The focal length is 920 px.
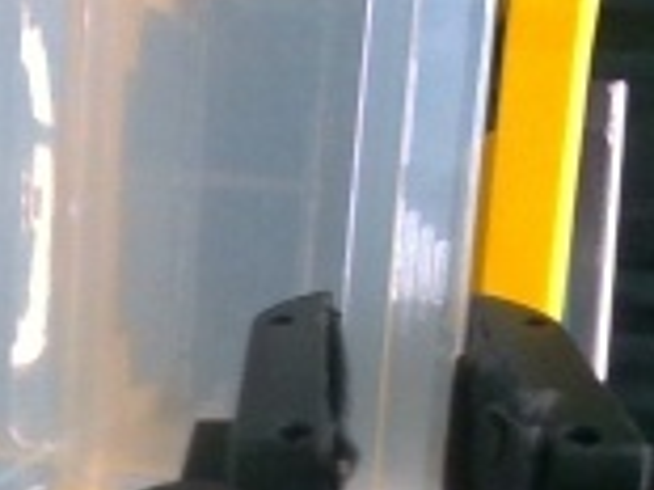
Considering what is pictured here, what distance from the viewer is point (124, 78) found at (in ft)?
0.602

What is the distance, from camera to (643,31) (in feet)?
6.207

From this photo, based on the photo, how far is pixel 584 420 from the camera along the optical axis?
3.17 inches

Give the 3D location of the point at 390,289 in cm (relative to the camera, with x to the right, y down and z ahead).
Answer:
(0.7, 0.5, 10.5)

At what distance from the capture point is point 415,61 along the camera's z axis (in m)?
0.104

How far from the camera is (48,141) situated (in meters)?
0.184

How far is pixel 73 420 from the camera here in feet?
0.607

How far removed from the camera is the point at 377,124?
0.105m

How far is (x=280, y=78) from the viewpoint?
0.179 meters

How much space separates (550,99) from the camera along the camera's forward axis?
18.9 centimetres
